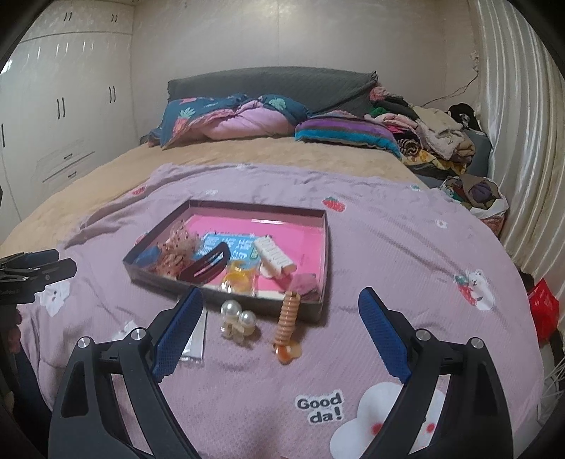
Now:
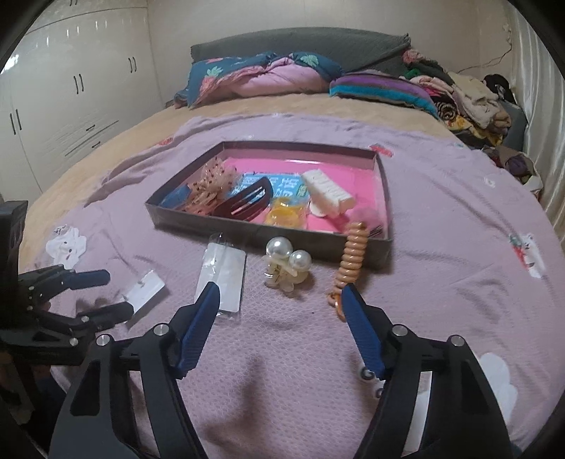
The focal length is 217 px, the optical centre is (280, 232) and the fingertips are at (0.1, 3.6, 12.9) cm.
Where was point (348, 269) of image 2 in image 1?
[284, 327]
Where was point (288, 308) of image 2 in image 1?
[240, 354]
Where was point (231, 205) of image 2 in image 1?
[194, 269]
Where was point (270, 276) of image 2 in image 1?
[225, 330]
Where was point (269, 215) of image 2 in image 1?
[225, 279]
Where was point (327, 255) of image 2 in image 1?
[272, 311]
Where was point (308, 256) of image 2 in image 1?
[253, 316]
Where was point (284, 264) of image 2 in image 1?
[235, 322]
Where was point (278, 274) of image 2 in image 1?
[230, 329]
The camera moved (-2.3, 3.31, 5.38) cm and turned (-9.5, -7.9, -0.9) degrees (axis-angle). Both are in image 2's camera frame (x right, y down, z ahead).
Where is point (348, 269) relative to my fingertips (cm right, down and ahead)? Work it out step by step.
Match in image 1: (284, 327)
Lens distortion: too large to triangulate
Depth ≈ 17.1 cm
Right of the camera ≈ 5.6 cm
Down from the camera ≈ 3.1 cm
From the fingertips = (right, down, depth) - fingertips = (5.6, 3.1, 17.1) - (0.1, 3.6, 12.9) = (5.5, -0.5, 4.2) cm
Between the fingers? no
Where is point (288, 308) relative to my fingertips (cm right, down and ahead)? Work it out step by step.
Match in image 1: (240, 354)
Lens distortion: too large to triangulate
Depth ≈ 18.1 cm
Right of the camera ≈ 0.7 cm
Down from the camera ≈ 6.6 cm
From the fingertips = (right, down, depth) - fingertips = (0.7, 6.6, 18.1) - (0.1, 3.6, 12.9) = (0.6, 3.0, 5.2) cm
Between the fingers? no
